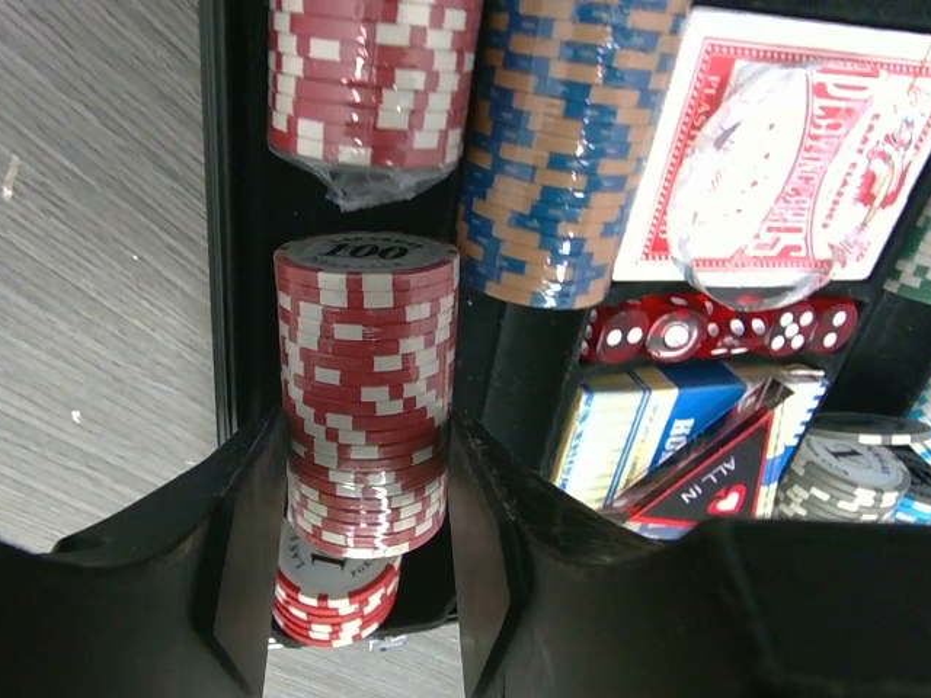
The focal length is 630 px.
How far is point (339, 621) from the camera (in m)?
0.176
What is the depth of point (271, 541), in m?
0.119
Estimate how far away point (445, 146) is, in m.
0.119
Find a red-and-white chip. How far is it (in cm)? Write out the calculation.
Location: (354, 73)
Edge pixels: (270, 63), (466, 84)
Apparent size = √((466 − 270)² + (84 − 63)²) = 197 px
Physical size ≈ 3.6 cm
Distance = focal length × physical size ÷ apparent size = 630 × 3.6 ÷ 197 = 11.5 cm
